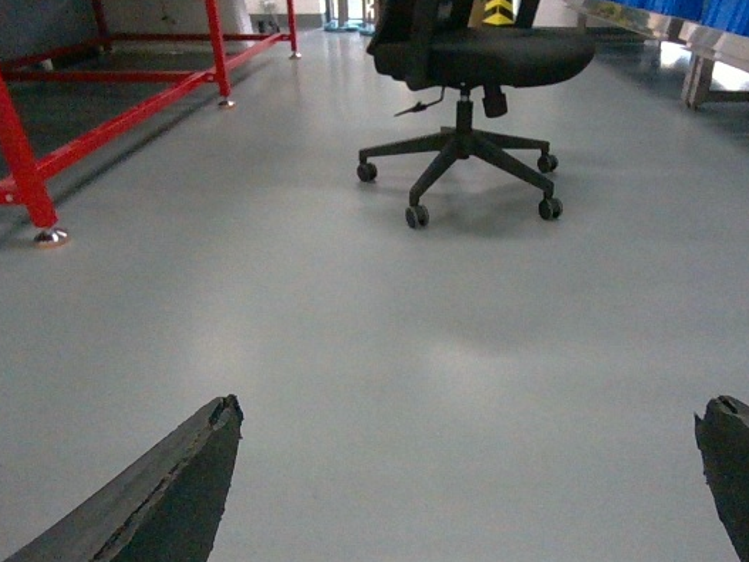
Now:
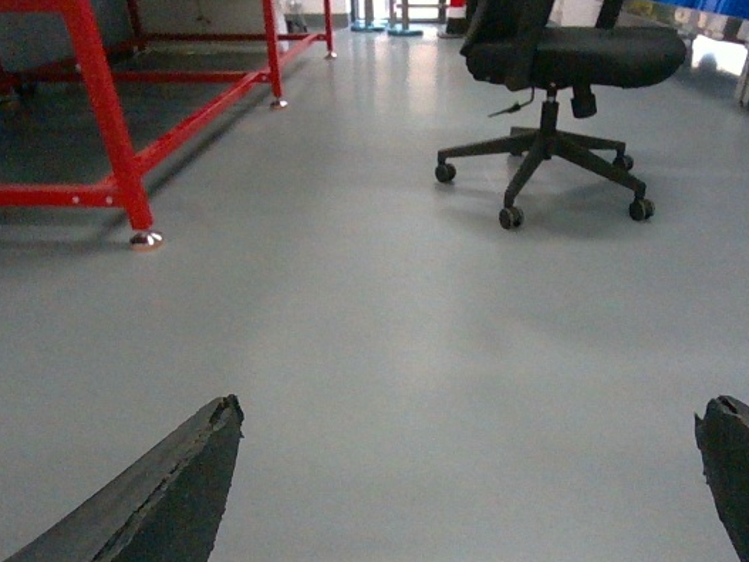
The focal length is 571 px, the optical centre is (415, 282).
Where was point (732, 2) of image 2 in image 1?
[677, 2]
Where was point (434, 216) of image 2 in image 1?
[345, 215]
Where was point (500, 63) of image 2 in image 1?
[401, 62]
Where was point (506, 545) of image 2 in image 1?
[311, 537]
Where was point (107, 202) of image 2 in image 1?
[7, 200]
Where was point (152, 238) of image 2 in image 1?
[57, 235]
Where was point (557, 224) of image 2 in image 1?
[466, 222]
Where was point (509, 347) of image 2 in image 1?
[377, 344]
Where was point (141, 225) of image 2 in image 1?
[44, 223]
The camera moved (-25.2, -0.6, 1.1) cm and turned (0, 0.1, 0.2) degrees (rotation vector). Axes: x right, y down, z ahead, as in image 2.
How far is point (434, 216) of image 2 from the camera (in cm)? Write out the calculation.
In image 1: (345, 215)
Lens distortion: small
With the camera's turn undone = (345, 215) rotated by (0, -0.1, -0.2) degrees = (344, 215)
Shift in x = 344 − 434 = -90 px
Pixels from centre = 344 − 415 = -71 px
Depth = (focal length × move right − pixels from centre × move ahead) / shift = (571 × (-25.2) − (-71) × 1.1) / (-90) = (-14389.2 − (-78.1)) / (-90) = -14311.1 / (-90) = 159.0 cm
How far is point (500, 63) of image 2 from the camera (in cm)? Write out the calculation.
In image 1: (401, 62)
Lens distortion: small
With the camera's turn undone = (401, 62) rotated by (0, -0.1, -0.2) degrees = (399, 62)
Shift in x = 399 − 500 = -101 px
Pixels from centre = 399 − 415 = -16 px
Depth = (focal length × move right − pixels from centre × move ahead) / shift = (571 × (-25.2) − (-16) × 1.1) / (-101) = (-14389.2 − (-17.6)) / (-101) = -14371.6 / (-101) = 142.3 cm
